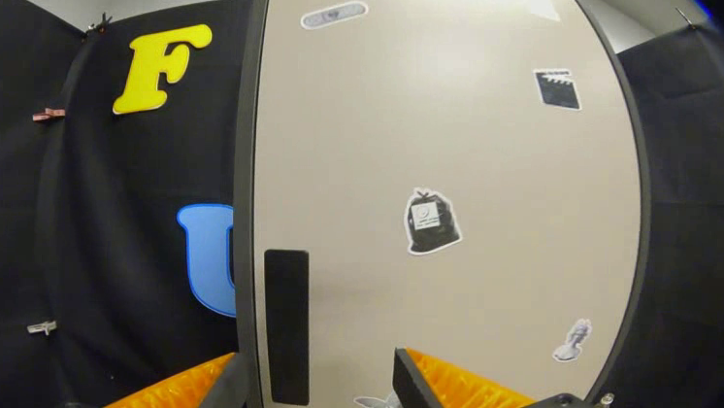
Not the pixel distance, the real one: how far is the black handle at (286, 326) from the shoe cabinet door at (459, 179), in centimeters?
18.9 centimeters
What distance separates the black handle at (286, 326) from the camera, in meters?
0.232 meters
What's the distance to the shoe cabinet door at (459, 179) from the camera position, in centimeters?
23.5 centimeters
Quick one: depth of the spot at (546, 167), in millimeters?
231 millimeters
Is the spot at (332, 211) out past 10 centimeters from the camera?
yes
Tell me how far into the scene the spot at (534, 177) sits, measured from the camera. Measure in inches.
9.1 inches
